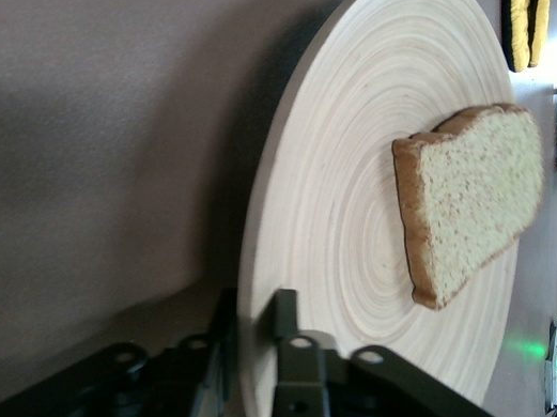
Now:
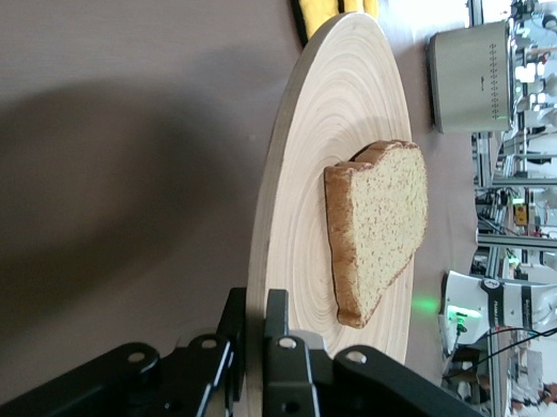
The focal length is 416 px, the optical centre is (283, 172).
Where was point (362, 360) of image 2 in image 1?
on the gripper
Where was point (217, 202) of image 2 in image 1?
hidden
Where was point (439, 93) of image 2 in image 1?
out of view
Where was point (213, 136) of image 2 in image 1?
hidden
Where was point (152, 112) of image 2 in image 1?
hidden
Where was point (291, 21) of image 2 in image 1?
[499, 30]
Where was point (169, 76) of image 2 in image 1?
hidden
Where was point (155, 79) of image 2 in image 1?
hidden
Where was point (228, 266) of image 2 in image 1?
hidden
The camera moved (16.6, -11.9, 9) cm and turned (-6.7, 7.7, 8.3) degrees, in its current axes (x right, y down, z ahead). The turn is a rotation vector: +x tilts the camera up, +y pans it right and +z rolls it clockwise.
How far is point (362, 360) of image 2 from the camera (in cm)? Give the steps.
In image 1: it moves with the camera, so can't triangulate
Depth ~ 10.8 cm
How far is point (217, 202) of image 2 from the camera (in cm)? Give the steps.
In image 1: hidden, so can't triangulate
Depth ~ 34.1 cm
